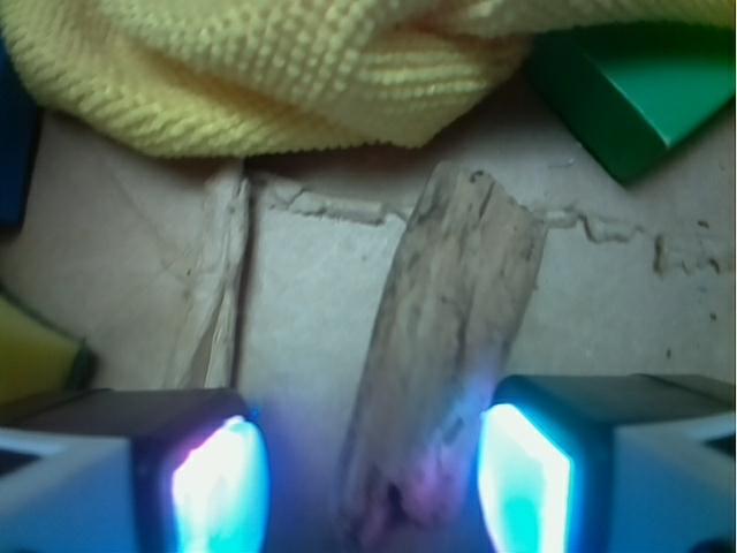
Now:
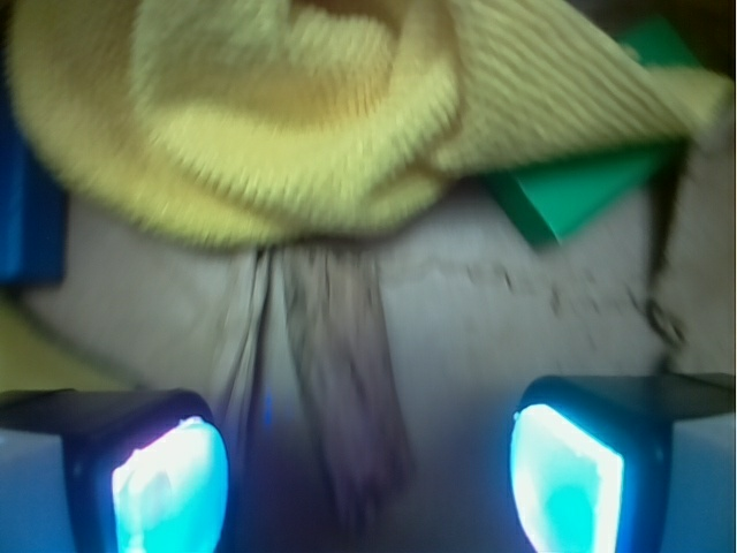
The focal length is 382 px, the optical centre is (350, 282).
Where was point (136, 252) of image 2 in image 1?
[103, 187]
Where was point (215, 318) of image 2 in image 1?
[185, 266]
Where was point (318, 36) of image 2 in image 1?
out of view
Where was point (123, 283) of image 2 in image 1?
[85, 224]
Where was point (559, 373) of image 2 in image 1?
[666, 360]
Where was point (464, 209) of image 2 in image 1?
[520, 130]
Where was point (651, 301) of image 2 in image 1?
out of view
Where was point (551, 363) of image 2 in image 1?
[654, 345]
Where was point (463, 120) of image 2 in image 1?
out of view
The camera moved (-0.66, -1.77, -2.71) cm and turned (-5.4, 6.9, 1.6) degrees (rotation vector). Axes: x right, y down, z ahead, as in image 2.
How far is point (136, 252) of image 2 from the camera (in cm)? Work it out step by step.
In image 1: (103, 187)
Lens distortion: too large to triangulate
Depth by eye ~ 9.5 cm
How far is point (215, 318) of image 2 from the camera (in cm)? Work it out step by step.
In image 1: (185, 266)
Lens distortion: small
With the camera's turn undone = (185, 266) rotated by (5.4, -6.9, -1.6) degrees = (124, 233)
Shift in x = 124 - 215 = -91 px
Pixels from centre = 124 - 350 = -226 px
Depth = (focal length * move right - pixels from centre * move ahead) / shift = (382 * (-0.66) - (-226) * (-2.71)) / (-91) = (-252.12 - 612.46) / (-91) = -864.58 / (-91) = 9.5 cm
